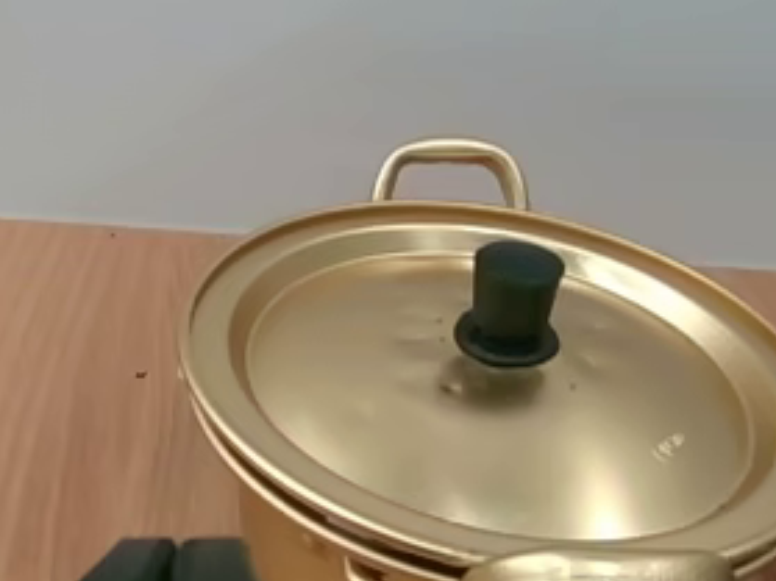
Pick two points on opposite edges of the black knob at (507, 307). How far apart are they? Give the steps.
Physical size ≈ 3.3 cm
Edges: (503, 368), (513, 241)
Size in the image = √((513 − 503)² + (368 − 241)²) = 127 px
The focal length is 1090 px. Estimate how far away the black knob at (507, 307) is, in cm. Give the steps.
Depth = focal length × physical size ÷ size in the image = 1090 × 3.3 ÷ 127 = 28.3 cm
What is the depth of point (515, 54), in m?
0.453
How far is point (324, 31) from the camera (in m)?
0.448
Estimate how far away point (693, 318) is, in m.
0.317
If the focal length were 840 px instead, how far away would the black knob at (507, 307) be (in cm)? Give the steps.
Depth = focal length × physical size ÷ size in the image = 840 × 3.3 ÷ 127 = 21.8 cm
